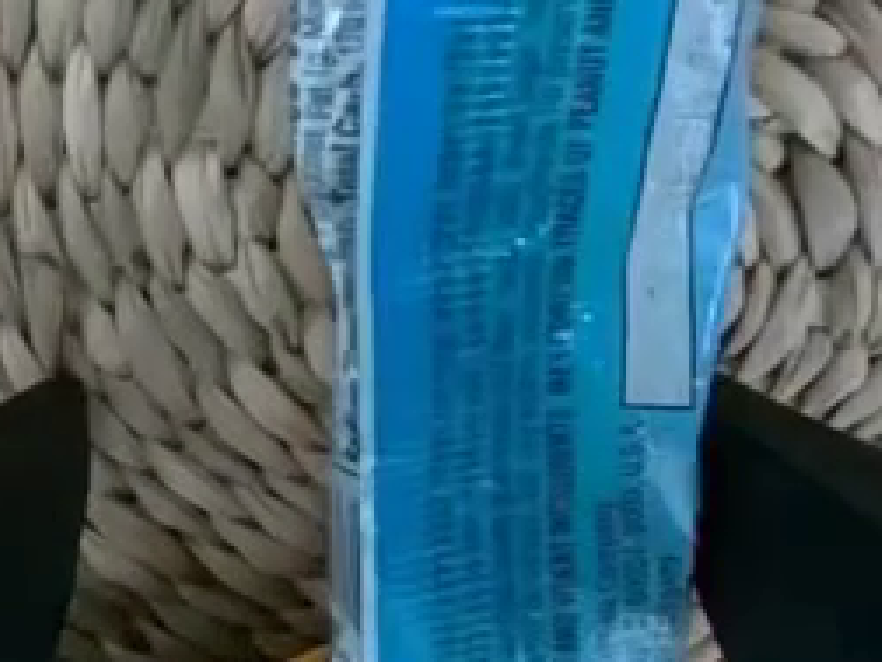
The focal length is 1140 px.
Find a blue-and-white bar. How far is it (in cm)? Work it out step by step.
Pixel: (519, 12)
Edges: (315, 226), (738, 213)
Size in pixels = sqrt((738 - 315)^2 + (226 - 213)^2) = 423 px
True size: about 3.1 cm
Distance from the camera = focal length * true size / size in pixels = 1140 * 3.1 / 423 = 8.4 cm
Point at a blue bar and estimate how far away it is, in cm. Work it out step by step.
Pixel: (379, 467)
Edges: (320, 226), (743, 212)
Size in pixels = sqrt((743 - 320)^2 + (226 - 212)^2) = 423 px
True size: about 3.2 cm
Distance from the camera = focal length * true size / size in pixels = 1140 * 3.2 / 423 = 8.6 cm
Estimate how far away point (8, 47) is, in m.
0.093
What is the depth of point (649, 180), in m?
0.083
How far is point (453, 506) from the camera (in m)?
0.089
